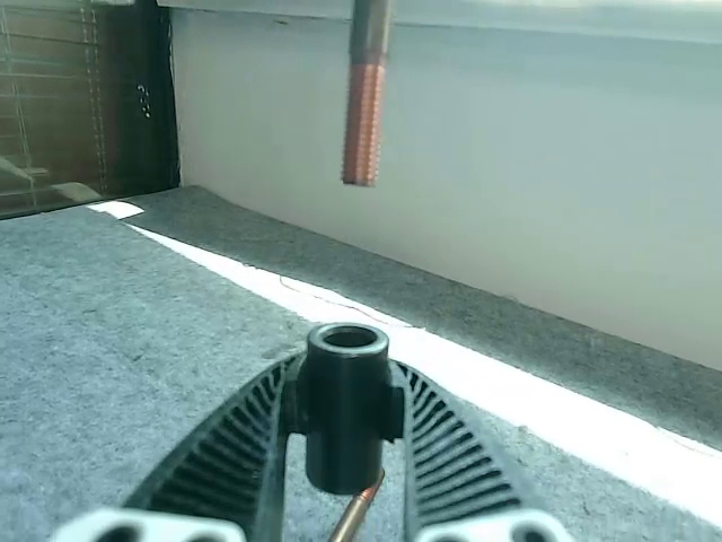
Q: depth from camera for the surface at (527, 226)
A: 47.9 cm
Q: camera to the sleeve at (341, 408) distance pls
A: 11.5 cm
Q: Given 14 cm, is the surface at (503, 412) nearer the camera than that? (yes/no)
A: no
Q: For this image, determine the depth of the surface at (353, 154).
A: 11.7 cm
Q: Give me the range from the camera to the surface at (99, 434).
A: 30.3 cm
